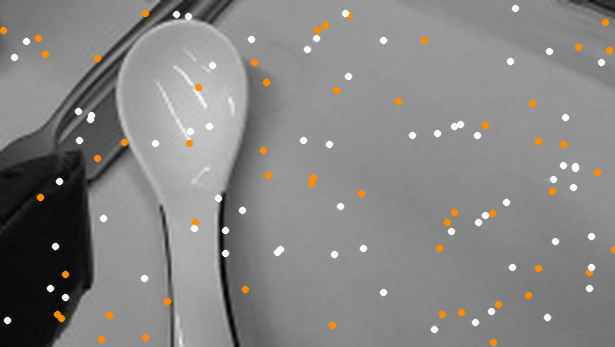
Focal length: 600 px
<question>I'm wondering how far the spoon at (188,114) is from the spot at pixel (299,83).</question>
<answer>around 4.1 cm</answer>
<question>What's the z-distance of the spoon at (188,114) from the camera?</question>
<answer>around 18.7 cm</answer>
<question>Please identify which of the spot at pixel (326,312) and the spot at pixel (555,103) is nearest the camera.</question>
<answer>the spot at pixel (326,312)</answer>
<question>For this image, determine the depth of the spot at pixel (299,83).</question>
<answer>around 20.5 cm</answer>
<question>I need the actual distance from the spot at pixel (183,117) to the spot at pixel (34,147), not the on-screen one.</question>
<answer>around 5.8 cm</answer>
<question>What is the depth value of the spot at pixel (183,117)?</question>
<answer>around 18.7 cm</answer>
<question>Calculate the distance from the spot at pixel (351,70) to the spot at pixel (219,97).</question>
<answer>around 4.7 cm</answer>
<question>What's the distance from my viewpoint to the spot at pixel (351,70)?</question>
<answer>around 20.5 cm</answer>
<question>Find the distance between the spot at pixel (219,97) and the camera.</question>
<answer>around 18.9 cm</answer>
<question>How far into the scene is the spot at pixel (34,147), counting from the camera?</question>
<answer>around 20.5 cm</answer>
